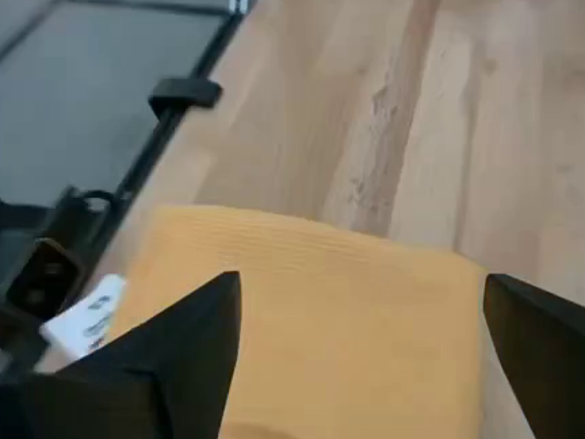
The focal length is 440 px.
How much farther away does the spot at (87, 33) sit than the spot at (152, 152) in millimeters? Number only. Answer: 1491
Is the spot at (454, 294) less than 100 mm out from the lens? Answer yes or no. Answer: No
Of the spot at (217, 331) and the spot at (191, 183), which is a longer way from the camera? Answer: spot at (191, 183)
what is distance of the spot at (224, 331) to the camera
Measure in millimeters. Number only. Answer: 89
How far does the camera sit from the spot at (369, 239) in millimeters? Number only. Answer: 257
